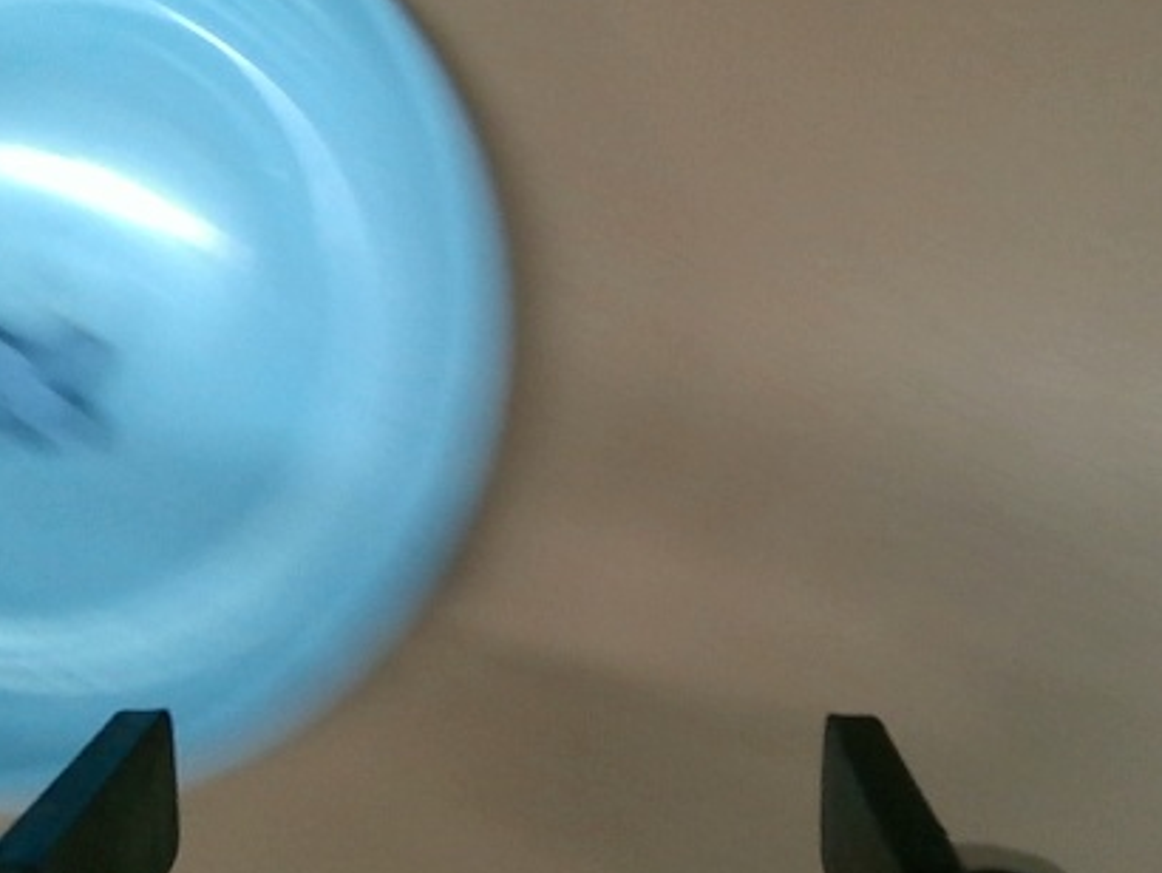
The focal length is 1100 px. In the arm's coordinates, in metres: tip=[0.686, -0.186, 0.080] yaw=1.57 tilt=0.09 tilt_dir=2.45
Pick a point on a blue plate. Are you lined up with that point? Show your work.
Blue plate: pixel (83, 276)
Spot straight below the gripper: (502, 632)
Offset right in the image ~ -0.087 m
Offset up in the image ~ 0.081 m
Image right, in the arm's axes = (cos(yaw), sin(yaw)) = (cos(1.57), sin(1.57)) = (0.001, 1.000)
Image up, in the arm's axes = (-sin(yaw), cos(yaw)) = (-1.000, 0.001)
Move = offset right * image right + offset up * image up = -0.087 * (0.001, 1.000) + 0.081 * (-1.000, 0.001) = (-0.081, -0.087) m
New position = tip + move = (0.686, -0.186) + (-0.081, -0.087) = (0.605, -0.273) m
Distance to move = sqrt((-0.081)**2 + (-0.087)**2) = 0.119 m
Lined up (within 0.02 m)? 0.119 >= 0.02, so no
